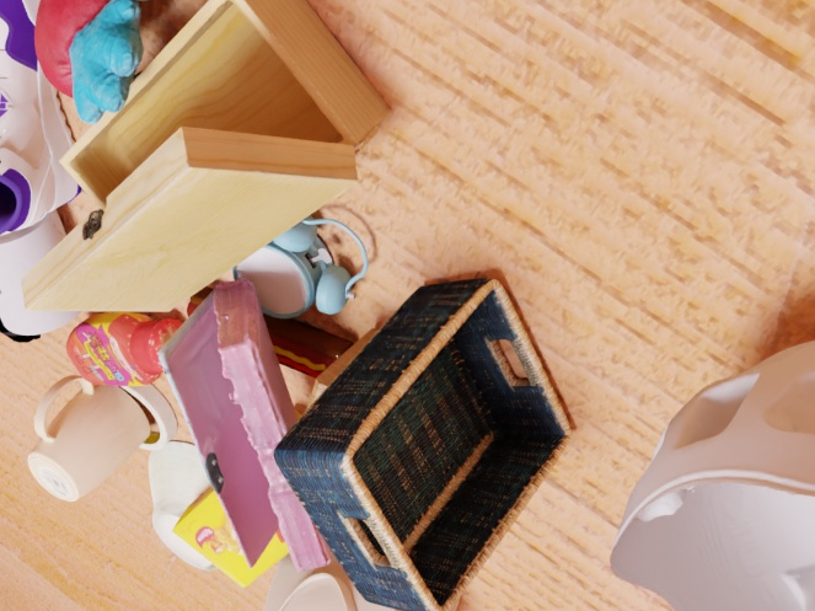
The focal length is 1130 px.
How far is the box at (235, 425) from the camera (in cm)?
87.6
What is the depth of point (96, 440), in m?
1.052
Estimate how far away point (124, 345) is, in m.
1.004
